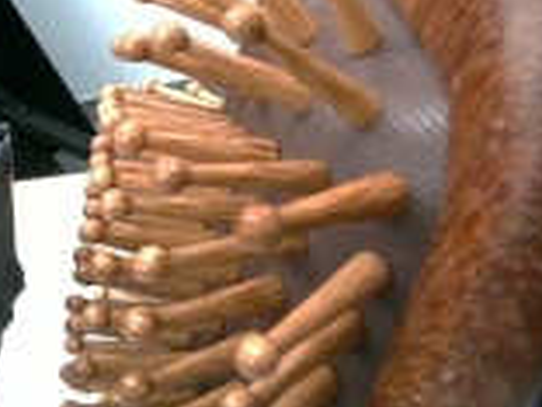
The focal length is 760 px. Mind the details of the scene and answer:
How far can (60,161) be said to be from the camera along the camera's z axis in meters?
1.548

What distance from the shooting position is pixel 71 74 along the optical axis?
5.558 feet

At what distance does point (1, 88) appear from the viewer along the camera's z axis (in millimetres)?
1453

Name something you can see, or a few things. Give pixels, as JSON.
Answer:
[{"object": "hairbrush", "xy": [463, 151]}]

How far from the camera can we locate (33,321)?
0.398 metres
